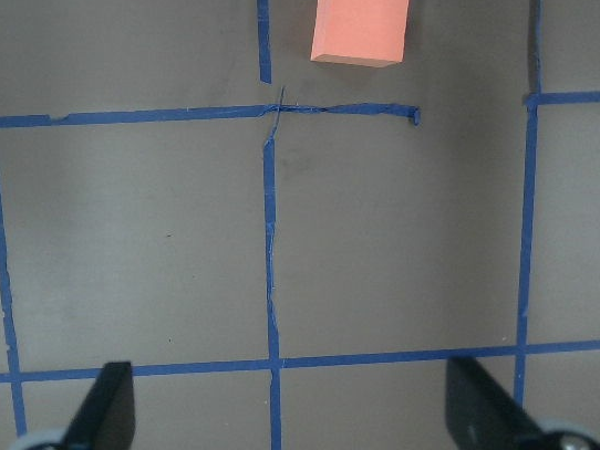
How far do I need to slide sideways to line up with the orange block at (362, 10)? Right by 7.1cm.
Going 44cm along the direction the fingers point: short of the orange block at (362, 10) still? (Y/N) N.
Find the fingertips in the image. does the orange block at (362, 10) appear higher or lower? Higher.
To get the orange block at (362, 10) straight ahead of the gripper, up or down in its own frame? Up.
